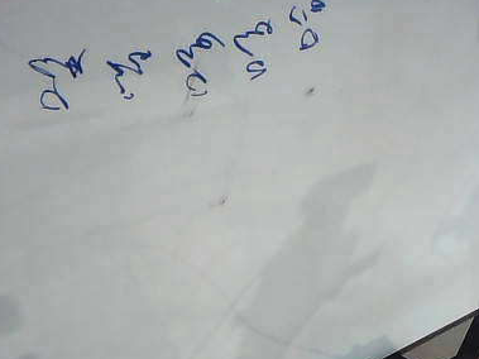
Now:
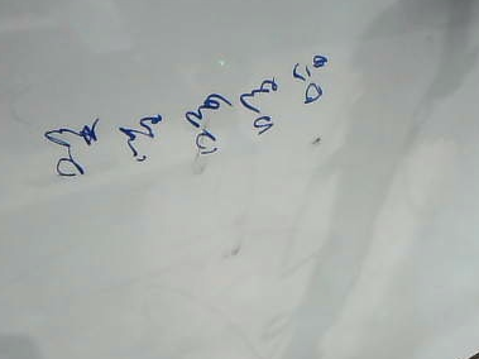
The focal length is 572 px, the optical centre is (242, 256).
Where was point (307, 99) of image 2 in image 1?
[303, 45]
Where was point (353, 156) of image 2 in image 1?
[346, 110]
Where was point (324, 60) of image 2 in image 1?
[322, 4]
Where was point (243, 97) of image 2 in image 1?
[236, 39]
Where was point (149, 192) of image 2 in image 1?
[136, 133]
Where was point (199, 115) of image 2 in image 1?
[190, 54]
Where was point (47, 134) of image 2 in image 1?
[31, 63]
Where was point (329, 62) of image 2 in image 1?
[327, 7]
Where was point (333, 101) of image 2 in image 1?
[328, 50]
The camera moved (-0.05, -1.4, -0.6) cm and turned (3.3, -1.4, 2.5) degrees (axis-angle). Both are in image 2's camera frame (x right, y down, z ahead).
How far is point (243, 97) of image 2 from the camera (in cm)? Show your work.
Same point in image 1: (236, 39)
Lens distortion: small
With the camera's turn undone = (236, 39) rotated by (-3.3, 1.4, -2.5) degrees = (241, 76)
Disparity in y = 76 - 97 = -21 px
Pixels from centre = 76 - 256 = -180 px
Depth = (focal length × move down - pixels from centre × move ahead) / disparity = (572 × (-1.4) - (-180) × (-0.6)) / (-21) = (-800.8 - 108) / (-21) = -908.8 / (-21) = 43.3 cm
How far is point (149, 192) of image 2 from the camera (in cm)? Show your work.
Same point in image 1: (136, 133)
Lens distortion: small
With the camera's turn undone = (136, 133) rotated by (-3.3, 1.4, -2.5) degrees = (147, 172)
Disparity in y = 172 - 192 = -20 px
Pixels from centre = 172 - 256 = -84 px
Depth = (focal length × move down - pixels from centre × move ahead) / disparity = (572 × (-1.4) - (-84) × (-0.6)) / (-20) = (-800.8 - 50.4) / (-20) = -851.2 / (-20) = 42.6 cm
